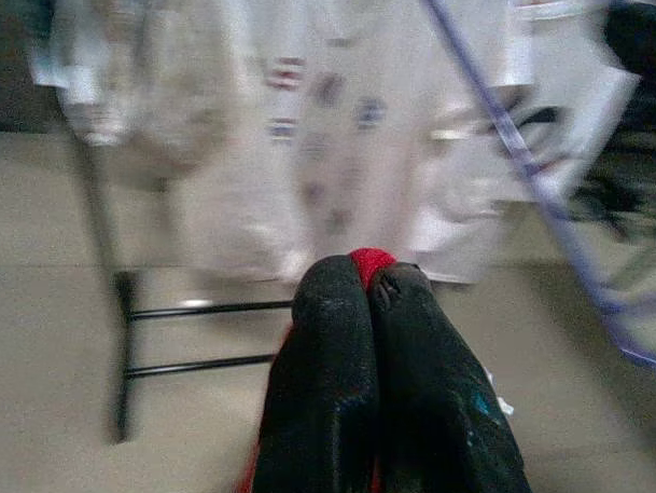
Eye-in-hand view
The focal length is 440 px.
Along the viewing direction, how far away is the point at (250, 248) in cm? Format: JSON -> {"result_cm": 50.4}
The point at (384, 60) or the point at (273, 231), farther from camera? Format: JSON -> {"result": "point at (384, 60)"}
Depth to the point at (280, 235), please. I need it in cm. Format: JSON -> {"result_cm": 48.7}
The point at (412, 72) or the point at (131, 405): which one is farther away from the camera? Format: JSON -> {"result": "point at (131, 405)"}
I'd like the distance from the camera to the point at (124, 23). I need it in cm. Format: JSON -> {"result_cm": 44.7}
How far apart, point to point, are the point at (280, 235) and the point at (384, 60) in cm? Format: JSON -> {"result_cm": 26.9}
For the log: distance between the point at (124, 23) and the point at (412, 72) in cm? Format: JSON -> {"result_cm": 33.2}
